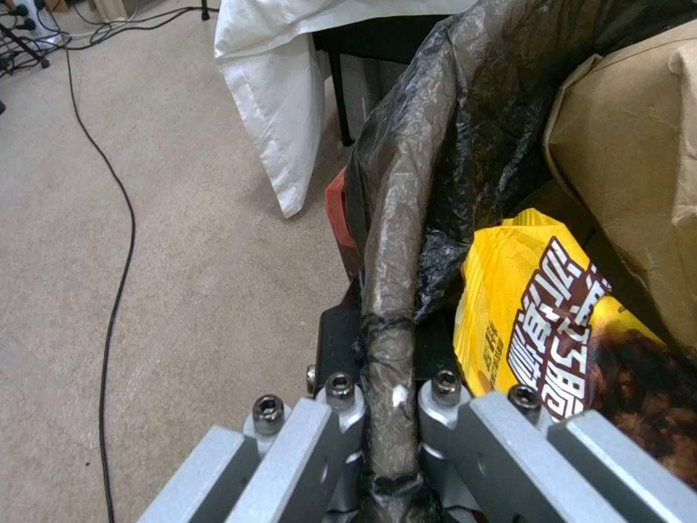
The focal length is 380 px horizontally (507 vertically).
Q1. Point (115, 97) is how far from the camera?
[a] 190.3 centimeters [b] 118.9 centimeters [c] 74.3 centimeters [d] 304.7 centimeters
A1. [b] 118.9 centimeters

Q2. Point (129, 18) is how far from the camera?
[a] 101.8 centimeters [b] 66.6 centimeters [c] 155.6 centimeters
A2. [c] 155.6 centimeters

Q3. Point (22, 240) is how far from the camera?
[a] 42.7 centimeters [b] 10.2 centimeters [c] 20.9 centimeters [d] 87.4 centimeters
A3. [d] 87.4 centimeters

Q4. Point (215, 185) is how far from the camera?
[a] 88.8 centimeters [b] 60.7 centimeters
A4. [a] 88.8 centimeters

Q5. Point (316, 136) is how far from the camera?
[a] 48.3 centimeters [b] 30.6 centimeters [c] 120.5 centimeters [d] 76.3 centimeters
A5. [d] 76.3 centimeters

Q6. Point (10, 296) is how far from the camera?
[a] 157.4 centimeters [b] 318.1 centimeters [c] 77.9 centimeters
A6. [c] 77.9 centimeters

